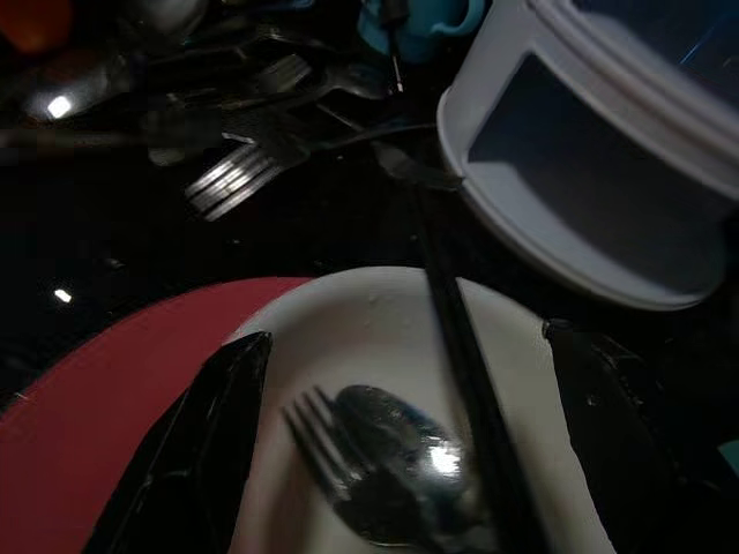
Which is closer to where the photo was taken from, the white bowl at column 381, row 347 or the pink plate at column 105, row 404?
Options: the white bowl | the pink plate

the pink plate

